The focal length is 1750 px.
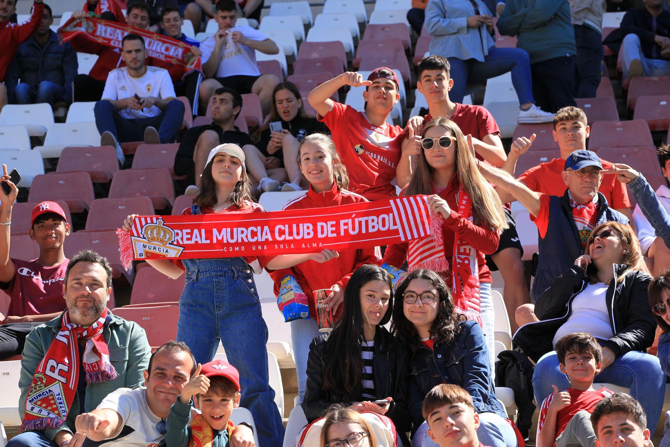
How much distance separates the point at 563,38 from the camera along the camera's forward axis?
13.7m

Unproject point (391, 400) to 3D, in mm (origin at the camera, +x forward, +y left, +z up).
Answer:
(6777, -220, -685)

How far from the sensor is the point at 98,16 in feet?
55.6

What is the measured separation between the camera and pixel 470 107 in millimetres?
10023

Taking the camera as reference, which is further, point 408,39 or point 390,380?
point 408,39

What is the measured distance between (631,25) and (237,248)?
8501mm

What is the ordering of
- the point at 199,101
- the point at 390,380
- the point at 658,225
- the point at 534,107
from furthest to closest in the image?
the point at 199,101
the point at 534,107
the point at 658,225
the point at 390,380

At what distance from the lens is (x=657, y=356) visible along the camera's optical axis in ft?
24.9

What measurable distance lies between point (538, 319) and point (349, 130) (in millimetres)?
1704

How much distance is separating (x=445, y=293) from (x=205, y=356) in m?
1.20

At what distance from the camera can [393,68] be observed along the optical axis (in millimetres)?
16125

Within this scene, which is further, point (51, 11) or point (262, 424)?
point (51, 11)

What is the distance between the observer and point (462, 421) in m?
6.06

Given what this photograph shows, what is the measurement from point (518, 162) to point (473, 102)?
4.18m

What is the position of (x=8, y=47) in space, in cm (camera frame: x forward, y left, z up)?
(1736, 323, 175)

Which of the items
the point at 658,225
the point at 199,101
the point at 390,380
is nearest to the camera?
the point at 390,380

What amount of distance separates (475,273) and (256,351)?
3.49 ft

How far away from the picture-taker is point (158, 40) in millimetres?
16234

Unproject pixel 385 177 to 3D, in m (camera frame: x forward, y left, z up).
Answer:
(9.37, -0.27, 0.25)

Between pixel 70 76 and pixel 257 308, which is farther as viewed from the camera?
pixel 70 76

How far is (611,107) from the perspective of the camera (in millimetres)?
14070

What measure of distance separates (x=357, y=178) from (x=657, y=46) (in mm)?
7105

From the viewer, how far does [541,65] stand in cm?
1380
